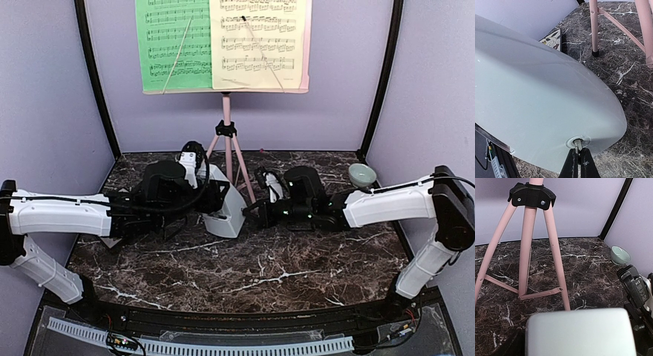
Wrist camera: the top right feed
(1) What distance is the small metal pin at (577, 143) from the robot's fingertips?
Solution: Around 1.2 centimeters
